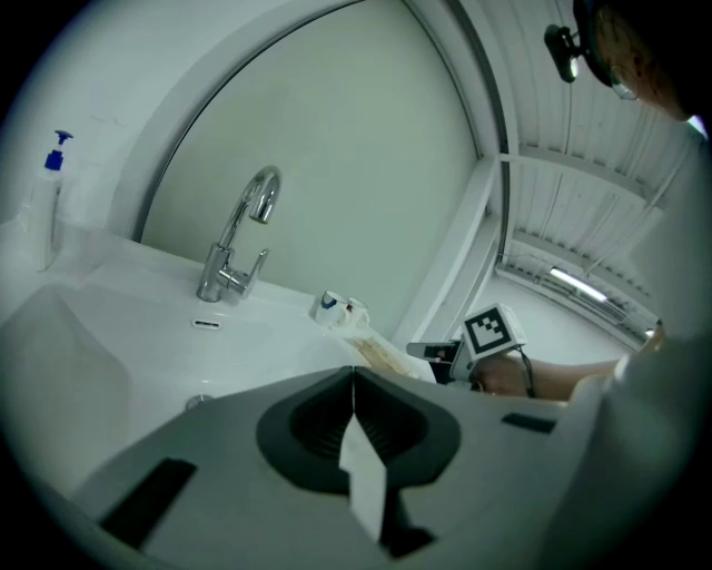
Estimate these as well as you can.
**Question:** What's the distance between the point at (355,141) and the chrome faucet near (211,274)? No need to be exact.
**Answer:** 63 cm.

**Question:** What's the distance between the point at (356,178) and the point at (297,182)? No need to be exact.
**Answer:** 24 cm.

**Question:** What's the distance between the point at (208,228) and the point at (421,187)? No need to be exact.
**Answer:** 100 cm.

